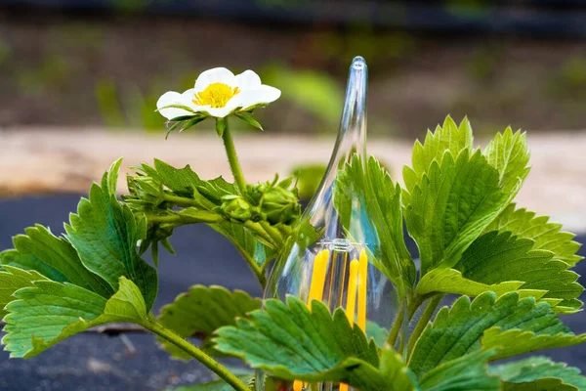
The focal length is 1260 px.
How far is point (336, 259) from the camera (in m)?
0.369
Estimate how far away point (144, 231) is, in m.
0.354
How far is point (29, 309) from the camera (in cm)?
35.3
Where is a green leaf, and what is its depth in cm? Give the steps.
Location: (297, 341)
Endpoints: (217, 333), (375, 345)
Apparent span = √((375 − 217)² + (345 − 333)²) = 158 px
Physical span ≈ 4.2 cm
Distance = focal length × physical span / apparent span = 1260 × 4.2 / 158 = 33.5 cm
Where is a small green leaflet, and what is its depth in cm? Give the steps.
Location: (473, 325)
Endpoints: (414, 349), (549, 306)
Apparent span = √((549 − 414)² + (349 − 306)²) = 142 px
Physical span ≈ 3.9 cm
Distance = focal length × physical span / apparent span = 1260 × 3.9 / 142 = 34.6 cm
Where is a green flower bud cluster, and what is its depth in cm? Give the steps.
Location: (264, 203)
Endpoints: (221, 207), (298, 200)
Apparent span = √((298 − 221)² + (207 − 200)²) = 77 px
Physical span ≈ 2.1 cm
Distance = focal length × physical span / apparent span = 1260 × 2.1 / 77 = 34.4 cm
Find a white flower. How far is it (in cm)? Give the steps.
Location: (218, 95)
Endpoints: (156, 105), (279, 90)
Apparent span = √((279 − 156)² + (105 − 90)²) = 124 px
Physical span ≈ 3.5 cm
Distance = focal length × physical span / apparent span = 1260 × 3.5 / 124 = 35.6 cm
